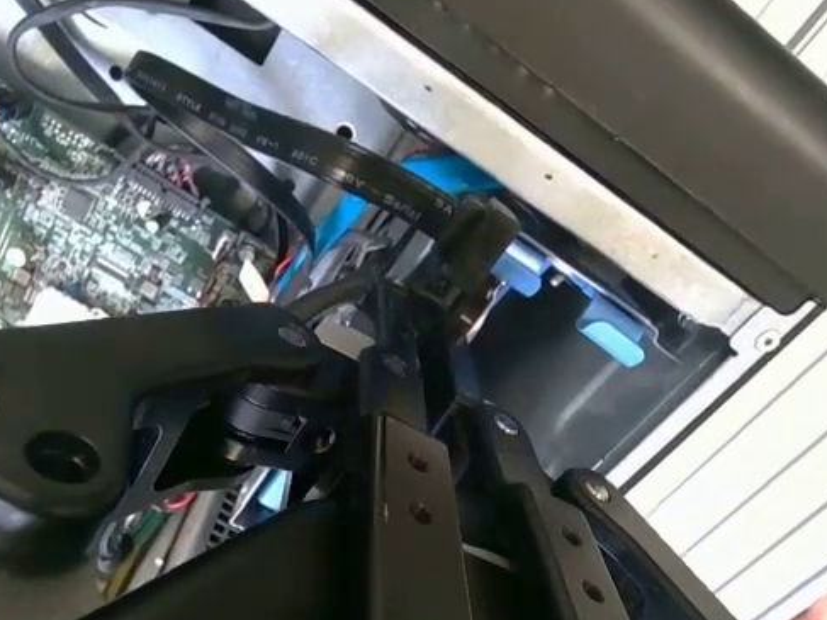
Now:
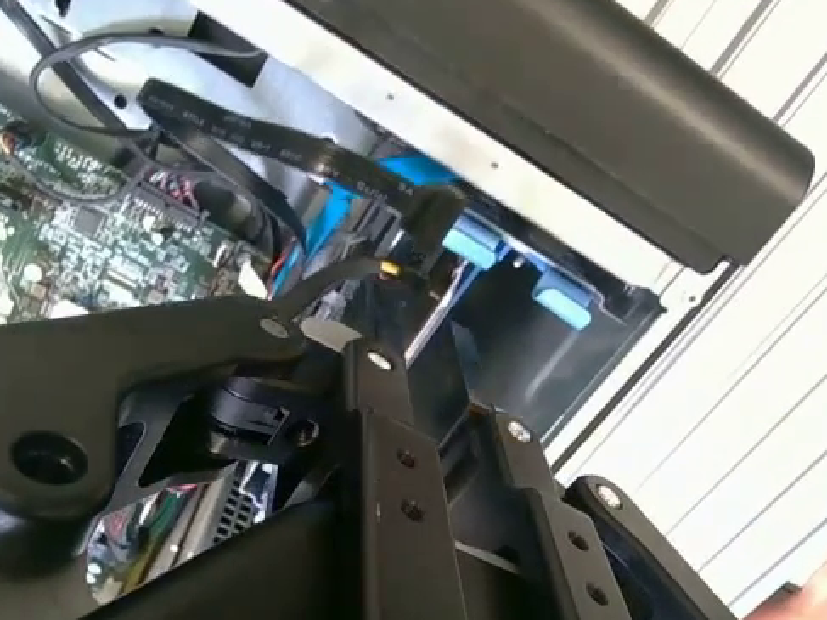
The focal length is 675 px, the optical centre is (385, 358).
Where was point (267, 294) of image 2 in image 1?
[270, 294]
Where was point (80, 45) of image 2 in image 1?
[65, 6]
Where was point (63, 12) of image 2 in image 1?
out of view
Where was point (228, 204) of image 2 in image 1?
[231, 191]
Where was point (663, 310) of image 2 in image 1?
[732, 352]
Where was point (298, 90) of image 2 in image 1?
[314, 71]
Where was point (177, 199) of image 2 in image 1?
[175, 184]
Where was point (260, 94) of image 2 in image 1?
[269, 72]
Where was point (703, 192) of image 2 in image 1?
[796, 220]
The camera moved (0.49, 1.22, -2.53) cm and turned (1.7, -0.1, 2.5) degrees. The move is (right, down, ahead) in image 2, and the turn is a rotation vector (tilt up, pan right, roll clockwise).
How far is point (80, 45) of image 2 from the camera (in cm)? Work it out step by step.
In image 1: (65, 6)
Lens distortion: small
Corrected for the turn = (65, 6) rotated by (-1.7, 0.1, -2.5) degrees = (57, 45)
Disparity in x = 57 - 80 = -23 px
Pixels from centre = 57 - 385 = -328 px
Depth = (focal length * move right - pixels from centre * move ahead) / disparity = (675 * 0.49 - (-328) * (-2.53)) / (-23) = (330.75 - 829.84) / (-23) = -499.09 / (-23) = 21.7 cm
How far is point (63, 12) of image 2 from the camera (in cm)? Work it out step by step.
In image 1: out of view, so can't triangulate
Depth by eye ≈ 20.6 cm
